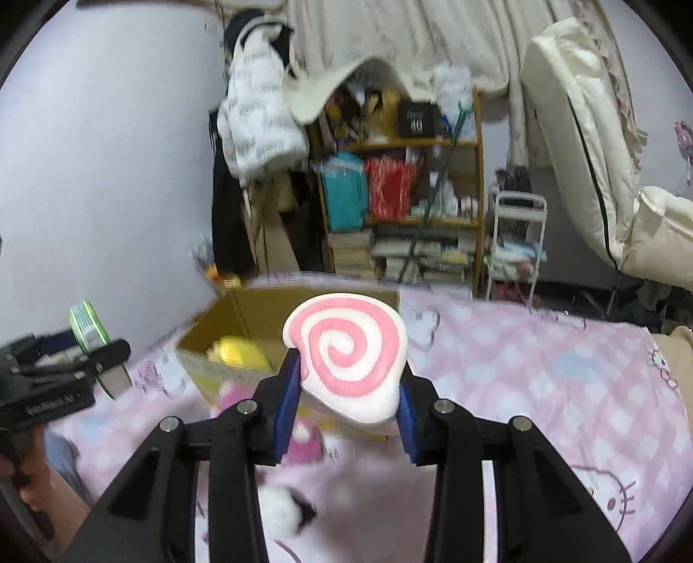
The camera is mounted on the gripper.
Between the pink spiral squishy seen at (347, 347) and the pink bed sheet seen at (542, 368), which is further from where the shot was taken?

pink bed sheet

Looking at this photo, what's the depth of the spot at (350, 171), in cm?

99.7

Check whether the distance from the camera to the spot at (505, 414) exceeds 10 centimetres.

yes

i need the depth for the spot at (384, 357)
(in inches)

4.3

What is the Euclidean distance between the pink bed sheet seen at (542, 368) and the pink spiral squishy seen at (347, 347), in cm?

35.3

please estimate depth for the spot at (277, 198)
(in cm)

115.1

